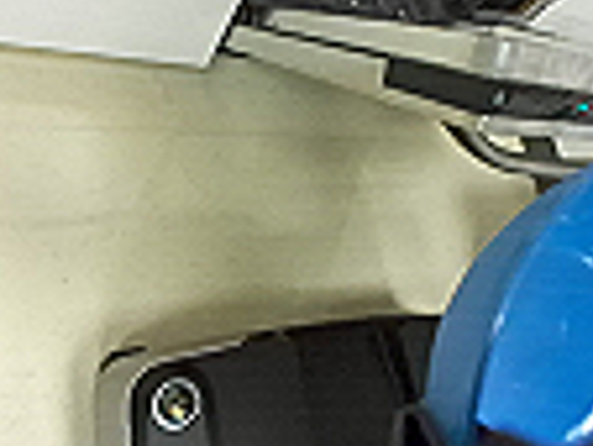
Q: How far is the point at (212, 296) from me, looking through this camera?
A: Approximately 93.2 cm.
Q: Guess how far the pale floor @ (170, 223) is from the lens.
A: Approximately 94.1 cm.
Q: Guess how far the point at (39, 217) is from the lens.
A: Approximately 86.0 cm.
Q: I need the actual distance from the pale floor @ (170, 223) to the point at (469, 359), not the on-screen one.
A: Approximately 86.4 cm.
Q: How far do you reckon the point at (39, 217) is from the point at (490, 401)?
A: Approximately 86.4 cm.
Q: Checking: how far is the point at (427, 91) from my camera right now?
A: Approximately 47.2 cm.
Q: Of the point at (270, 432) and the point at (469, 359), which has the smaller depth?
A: The point at (469, 359).
